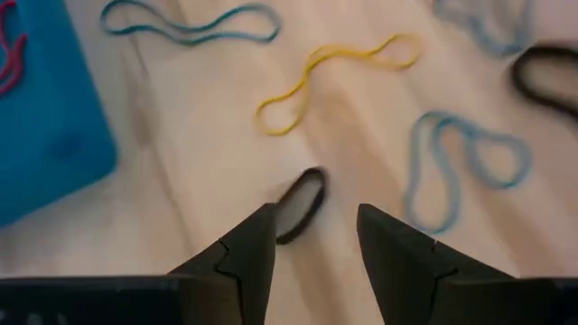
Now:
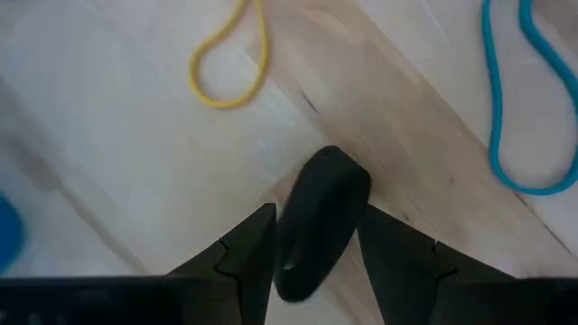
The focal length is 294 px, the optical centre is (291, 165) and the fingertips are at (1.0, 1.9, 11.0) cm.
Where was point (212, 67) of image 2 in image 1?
[270, 112]
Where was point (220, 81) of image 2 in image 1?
[271, 120]
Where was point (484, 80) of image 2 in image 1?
[409, 161]
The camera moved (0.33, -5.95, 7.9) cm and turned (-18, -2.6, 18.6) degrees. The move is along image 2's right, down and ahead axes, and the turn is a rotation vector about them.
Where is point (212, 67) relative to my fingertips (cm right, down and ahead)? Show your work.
Same point in image 1: (270, 112)
Lens distortion: small
With the camera's turn undone = (270, 112) rotated by (18, 2.6, -18.6) degrees = (248, 18)
Disparity in y = 18 - 67 = -49 px
Pixels from centre = 18 - 165 = -147 px
Depth = (focal length × move down - pixels from centre × move ahead) / disparity = (294 × (-5.95) - (-147) × 7.9) / (-49) = (-1749.3 - (-1161.3)) / (-49) = -588 / (-49) = 12.0 cm
Right of the camera = (x - centre x) × depth / focal length = (212 - 291) × 12.0 / 294 = -3.2 cm
Down from the camera = (y - centre y) × depth / focal length = (67 - 165) × 12.0 / 294 = -4.0 cm
From the fingertips = (right, down, depth) - fingertips = (-3.2, -4.0, 12.0) - (1.0, 1.9, 11.0) = (-4.2, -5.9, 1.0) cm
Would the fingertips close on that exact spot? no
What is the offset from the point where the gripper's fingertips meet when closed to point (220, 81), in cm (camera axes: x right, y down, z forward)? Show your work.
Same point in image 1: (271, 120)
Lens distortion: small
With the camera's turn undone = (271, 120) rotated by (18, 2.6, -18.6) degrees = (252, 27)
Disparity in y = 27 - 81 = -54 px
Pixels from centre = 27 - 165 = -138 px
Depth = (focal length × move down - pixels from centre × move ahead) / disparity = (294 × (-5.95) - (-138) × 7.9) / (-54) = (-1749.3 - (-1090.2)) / (-54) = -659.1 / (-54) = 12.2 cm
Right of the camera = (x - centre x) × depth / focal length = (220 - 291) × 12.2 / 294 = -2.9 cm
Down from the camera = (y - centre y) × depth / focal length = (81 - 165) × 12.2 / 294 = -3.5 cm
From the fingertips = (right, down, depth) - fingertips = (-2.9, -3.5, 12.2) - (1.0, 1.9, 11.0) = (-3.9, -5.4, 1.2) cm
Would the fingertips close on that exact spot? no
